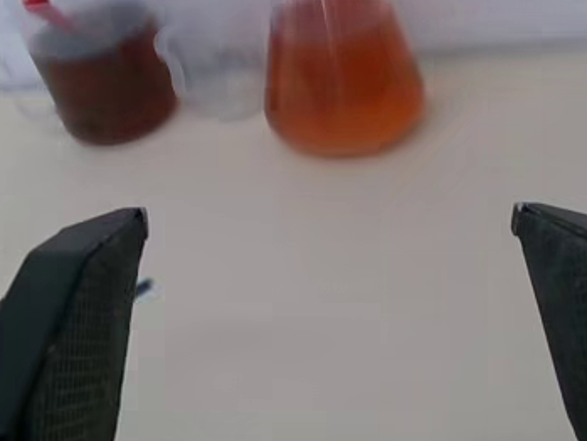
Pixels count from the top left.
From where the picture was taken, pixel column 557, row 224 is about 9.1 centimetres away.
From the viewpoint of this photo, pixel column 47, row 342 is 6.4 centimetres away.
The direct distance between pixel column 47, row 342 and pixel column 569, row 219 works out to 6.7 centimetres.
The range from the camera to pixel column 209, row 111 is 48.4 centimetres.
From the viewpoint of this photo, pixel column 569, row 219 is 9.1 centimetres away.
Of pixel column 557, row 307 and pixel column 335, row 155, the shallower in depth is pixel column 557, row 307.
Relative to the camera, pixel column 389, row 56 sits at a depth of 41.5 centimetres.
